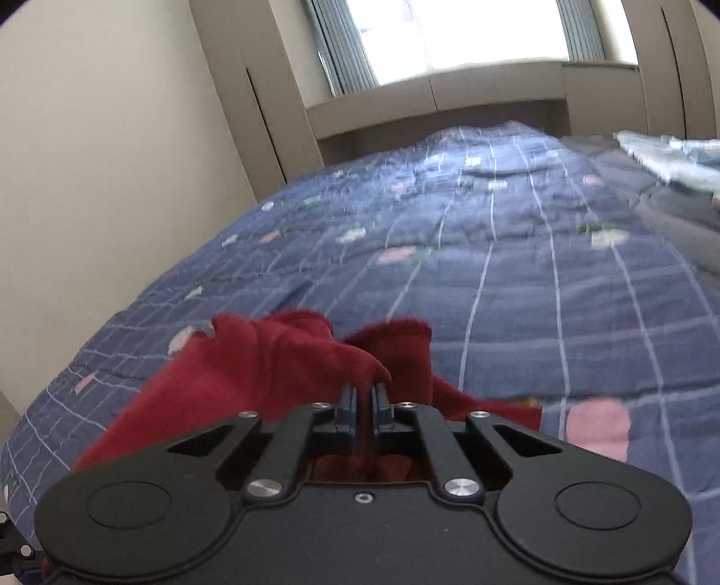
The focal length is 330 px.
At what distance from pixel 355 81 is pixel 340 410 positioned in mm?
2326

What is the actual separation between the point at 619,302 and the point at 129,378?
541mm

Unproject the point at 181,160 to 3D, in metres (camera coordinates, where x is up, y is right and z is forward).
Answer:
(0.815, -1.009, 1.517)

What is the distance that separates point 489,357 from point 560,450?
0.16 meters

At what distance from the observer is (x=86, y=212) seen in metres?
1.04

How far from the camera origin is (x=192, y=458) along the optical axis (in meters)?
0.06

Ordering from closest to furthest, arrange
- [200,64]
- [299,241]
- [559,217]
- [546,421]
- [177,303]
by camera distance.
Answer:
[546,421] < [559,217] < [177,303] < [299,241] < [200,64]

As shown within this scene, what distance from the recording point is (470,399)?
0.17m

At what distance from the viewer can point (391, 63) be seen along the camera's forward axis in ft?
6.04

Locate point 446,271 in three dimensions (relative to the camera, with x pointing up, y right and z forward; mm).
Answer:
(38, 81, 328)

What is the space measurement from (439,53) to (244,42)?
124.6cm

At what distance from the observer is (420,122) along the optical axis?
1.66 metres

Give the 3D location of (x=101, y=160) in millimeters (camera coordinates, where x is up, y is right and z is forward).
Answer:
(685, -1214, 1078)

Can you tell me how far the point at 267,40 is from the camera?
1.42 m

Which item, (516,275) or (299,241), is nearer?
(516,275)

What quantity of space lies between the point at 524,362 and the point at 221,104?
227.9cm

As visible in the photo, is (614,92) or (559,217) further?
(614,92)

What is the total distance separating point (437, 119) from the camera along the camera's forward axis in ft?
5.28

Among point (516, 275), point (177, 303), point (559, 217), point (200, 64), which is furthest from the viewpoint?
point (200, 64)

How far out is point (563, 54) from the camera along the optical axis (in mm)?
1380

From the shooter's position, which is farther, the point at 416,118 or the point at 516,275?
the point at 416,118

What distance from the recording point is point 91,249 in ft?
3.56

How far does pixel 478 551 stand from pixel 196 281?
64.3 centimetres
